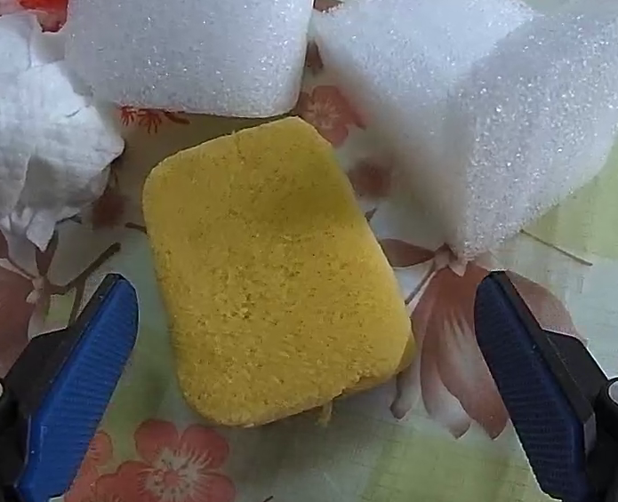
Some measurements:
<question>which one is more distant pixel (379, 214) or pixel (208, 310)
Format: JSON</question>
<answer>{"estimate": "pixel (379, 214)"}</answer>
<question>which one is more distant pixel (118, 248) or pixel (240, 188)
Format: JSON</question>
<answer>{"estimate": "pixel (118, 248)"}</answer>
<question>What distance separates pixel (144, 89) from the camera? Give it in mm. Format: JSON</question>
<answer>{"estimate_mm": 129}</answer>
<question>Distance of pixel (383, 426) from the lens? Give it in mm. Format: JSON</question>
<answer>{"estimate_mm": 127}</answer>
<question>Report the depth value at pixel (413, 70). Give it in mm. Format: JSON</question>
<answer>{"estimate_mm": 123}</answer>
